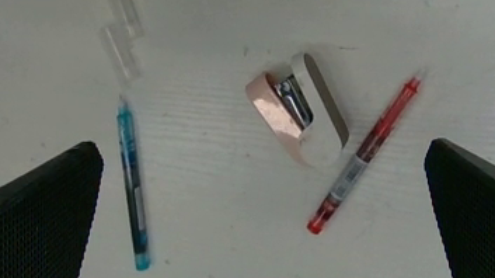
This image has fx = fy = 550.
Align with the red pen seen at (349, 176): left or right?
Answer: It's right for the red pen seen at (349, 176).
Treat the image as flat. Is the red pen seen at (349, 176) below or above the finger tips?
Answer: The red pen seen at (349, 176) appears below the finger tips in the image.
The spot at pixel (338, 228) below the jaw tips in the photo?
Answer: Yes.
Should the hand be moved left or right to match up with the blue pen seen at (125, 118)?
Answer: The answer is left.
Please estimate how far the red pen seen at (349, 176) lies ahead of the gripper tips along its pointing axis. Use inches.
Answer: 3.3 in ahead.
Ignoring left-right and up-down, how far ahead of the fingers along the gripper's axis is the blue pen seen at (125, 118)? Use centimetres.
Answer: It's 13.4 cm.
